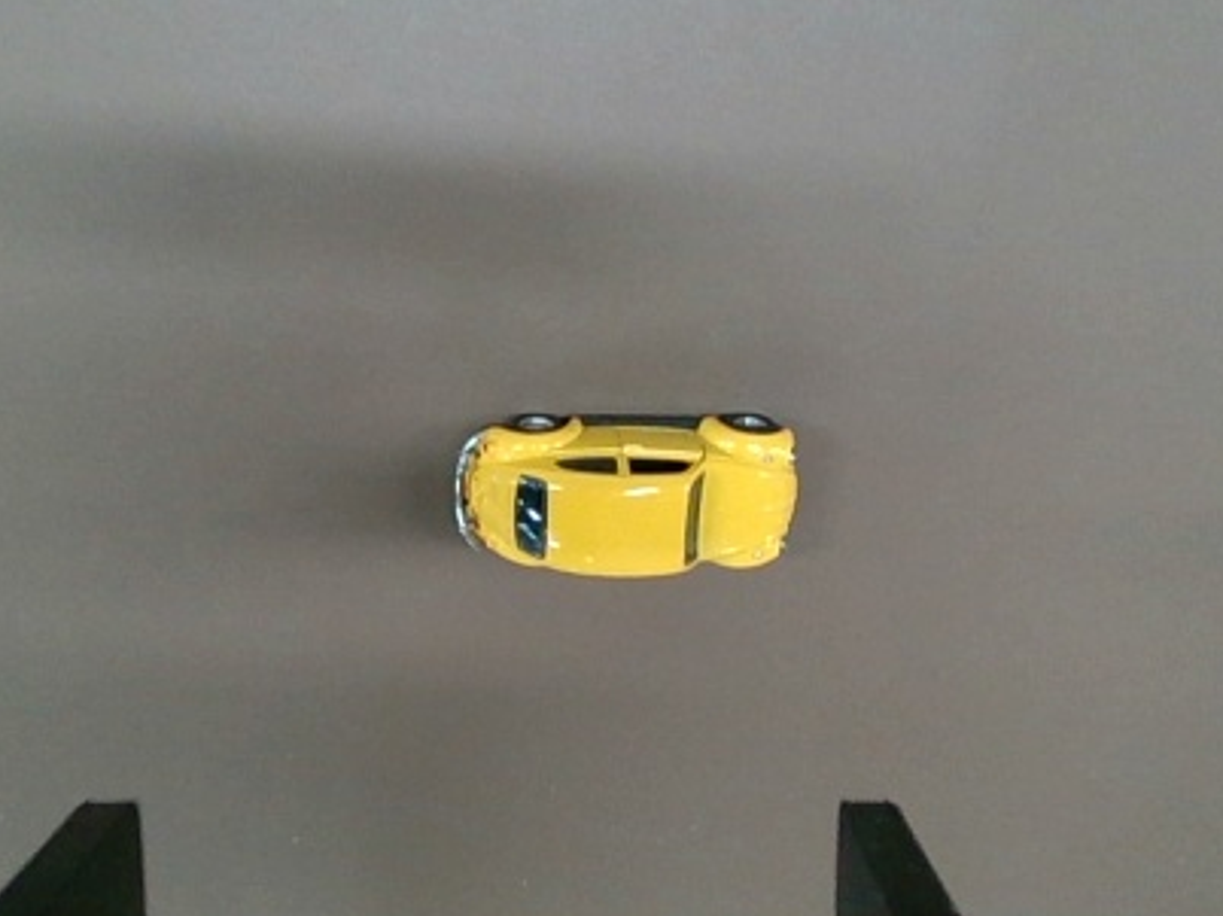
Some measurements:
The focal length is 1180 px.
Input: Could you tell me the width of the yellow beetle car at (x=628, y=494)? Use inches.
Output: 1.9 in
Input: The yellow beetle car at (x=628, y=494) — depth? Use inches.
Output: 14.0 in
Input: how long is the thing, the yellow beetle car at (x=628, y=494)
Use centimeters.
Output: 10.8 cm
